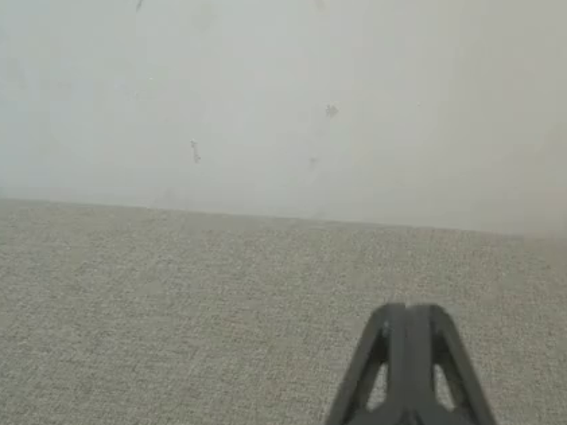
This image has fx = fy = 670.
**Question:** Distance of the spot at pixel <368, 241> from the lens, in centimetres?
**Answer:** About 43.9 cm.

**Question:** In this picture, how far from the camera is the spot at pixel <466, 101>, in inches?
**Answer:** Estimated at 21.3 in.

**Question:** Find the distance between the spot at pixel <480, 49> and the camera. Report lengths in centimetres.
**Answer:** About 52.2 cm from the camera.

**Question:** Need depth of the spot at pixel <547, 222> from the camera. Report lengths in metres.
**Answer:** The camera is 0.560 m from the spot at pixel <547, 222>.

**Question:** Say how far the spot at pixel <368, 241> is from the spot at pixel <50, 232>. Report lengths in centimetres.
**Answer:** That's roughly 20.8 cm.

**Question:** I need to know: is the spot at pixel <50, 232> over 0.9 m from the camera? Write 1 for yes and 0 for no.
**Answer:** 0

